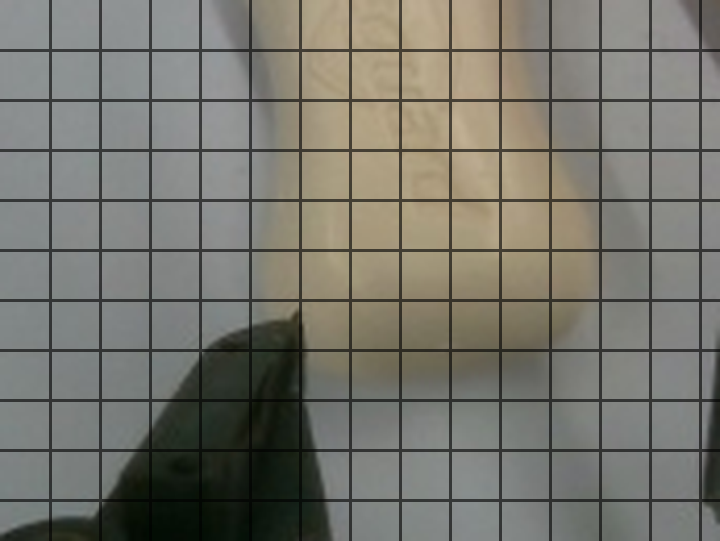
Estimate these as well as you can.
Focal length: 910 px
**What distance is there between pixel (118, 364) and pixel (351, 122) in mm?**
62

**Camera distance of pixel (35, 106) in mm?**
170

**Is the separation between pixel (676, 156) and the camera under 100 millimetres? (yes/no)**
No.

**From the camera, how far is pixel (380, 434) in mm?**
157

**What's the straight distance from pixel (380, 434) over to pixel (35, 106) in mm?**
86

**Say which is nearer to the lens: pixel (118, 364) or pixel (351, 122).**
pixel (351, 122)

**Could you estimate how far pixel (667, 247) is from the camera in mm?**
155

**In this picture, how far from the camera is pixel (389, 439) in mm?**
157

